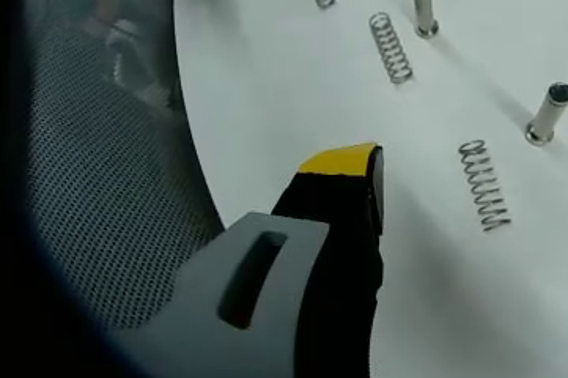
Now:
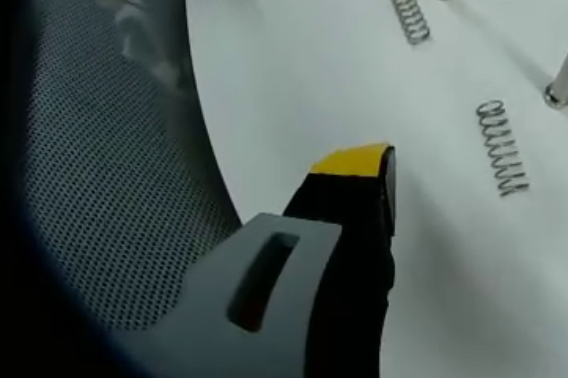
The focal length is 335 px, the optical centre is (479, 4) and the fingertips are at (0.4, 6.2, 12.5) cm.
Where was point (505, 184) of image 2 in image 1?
[488, 220]
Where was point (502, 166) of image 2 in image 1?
[485, 202]
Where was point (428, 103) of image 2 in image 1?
[412, 141]
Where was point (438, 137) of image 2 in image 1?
[422, 173]
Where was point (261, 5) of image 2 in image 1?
[248, 38]
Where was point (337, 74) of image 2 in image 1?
[323, 112]
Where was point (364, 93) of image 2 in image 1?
[349, 131]
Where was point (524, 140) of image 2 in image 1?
[506, 178]
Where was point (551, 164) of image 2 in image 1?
[533, 199]
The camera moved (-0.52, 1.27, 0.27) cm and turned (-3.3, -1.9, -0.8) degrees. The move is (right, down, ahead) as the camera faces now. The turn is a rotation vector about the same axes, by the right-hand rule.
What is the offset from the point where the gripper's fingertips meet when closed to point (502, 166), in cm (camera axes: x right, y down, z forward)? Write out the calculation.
Match in image 1: (485, 202)
Lens distortion: too large to triangulate
Depth by eye ≈ 16.0 cm
Right of the camera ≈ 1.2 cm
Down from the camera ≈ 8.4 cm
Offset = (right, down, depth) − fingertips = (1.2, 8.4, 16.0) − (0.4, 6.2, 12.5) = (0.8, 2.2, 3.5) cm
Between the fingers? no
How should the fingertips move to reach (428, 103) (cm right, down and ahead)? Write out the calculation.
Match in image 1: (412, 141)
Lens distortion: too large to triangulate
Depth by eye ≈ 18.3 cm
Right of the camera ≈ -2.9 cm
Down from the camera ≈ 5.6 cm
Offset = (right, down, depth) − fingertips = (-2.9, 5.6, 18.3) − (0.4, 6.2, 12.5) = (-3.3, -0.6, 5.8) cm
Between the fingers? no
